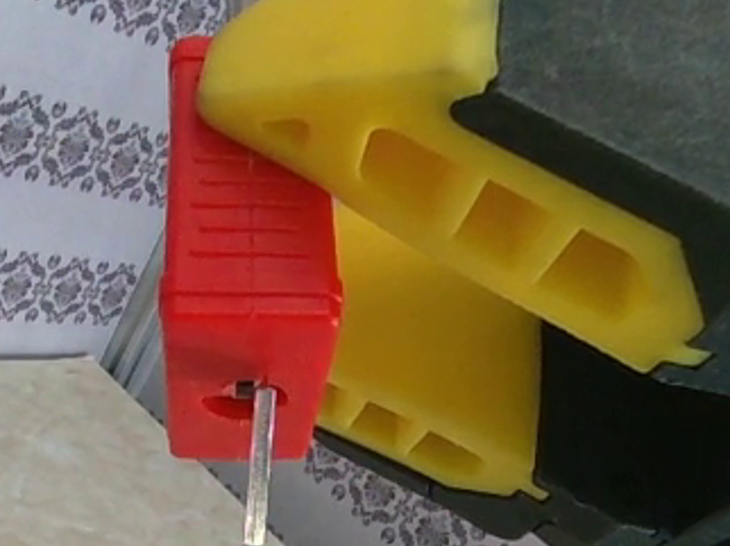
Q1. i need the depth for the point at (536, 492)
A) 0.088 meters
B) 0.057 meters
C) 0.136 meters
D) 0.210 meters
A1. C) 0.136 meters

Q2. i need the depth for the point at (64, 48)
A) 2.148 meters
B) 0.670 meters
C) 1.200 meters
D) 0.374 meters
A2. B) 0.670 meters

Q3. i need the depth for the point at (524, 87)
A) 0.156 meters
B) 0.269 meters
C) 0.091 meters
D) 0.053 meters
A3. C) 0.091 meters

